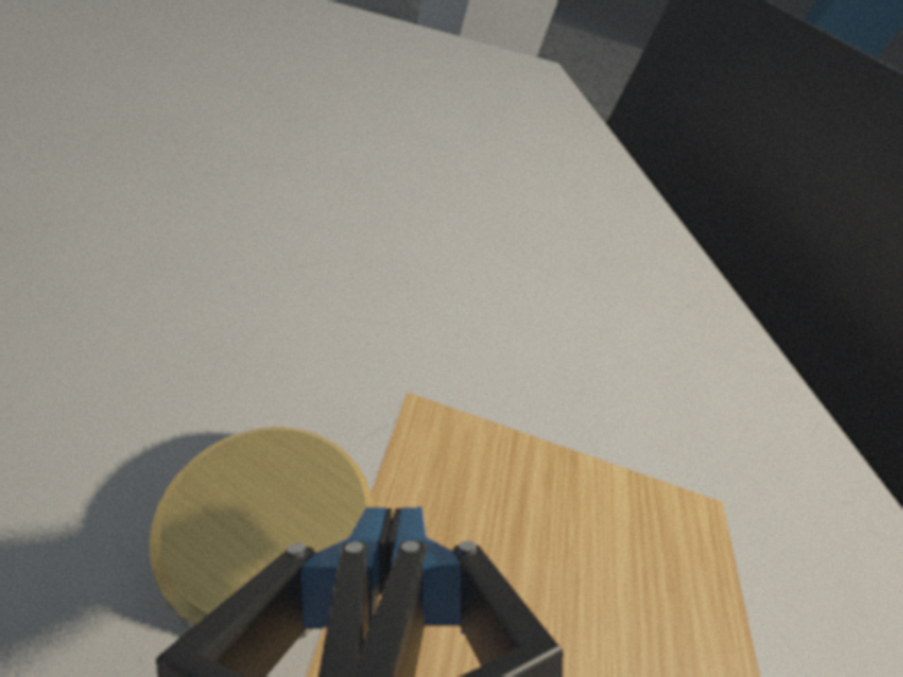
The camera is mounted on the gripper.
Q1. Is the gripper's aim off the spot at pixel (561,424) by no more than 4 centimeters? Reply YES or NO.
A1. NO

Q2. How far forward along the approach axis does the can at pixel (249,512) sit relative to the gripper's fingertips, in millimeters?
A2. 35 millimeters

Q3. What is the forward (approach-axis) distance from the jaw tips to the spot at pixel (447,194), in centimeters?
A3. 32.7 centimeters

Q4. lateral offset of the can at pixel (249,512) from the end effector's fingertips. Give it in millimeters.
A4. left: 62 millimeters

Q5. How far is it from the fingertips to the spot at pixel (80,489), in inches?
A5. 6.1 inches

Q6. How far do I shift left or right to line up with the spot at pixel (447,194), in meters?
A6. right: 0.021 meters

